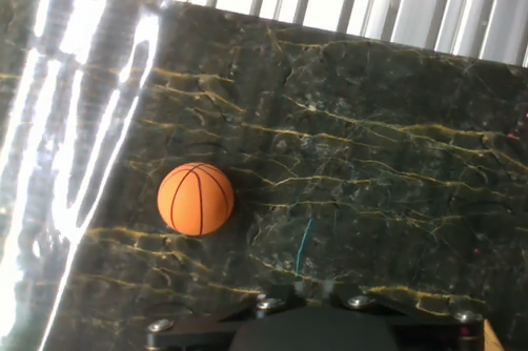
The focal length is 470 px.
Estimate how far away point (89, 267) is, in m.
0.429
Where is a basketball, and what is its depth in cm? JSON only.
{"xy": [195, 200], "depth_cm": 36.8}
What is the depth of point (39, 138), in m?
0.431
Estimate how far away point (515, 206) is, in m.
0.418
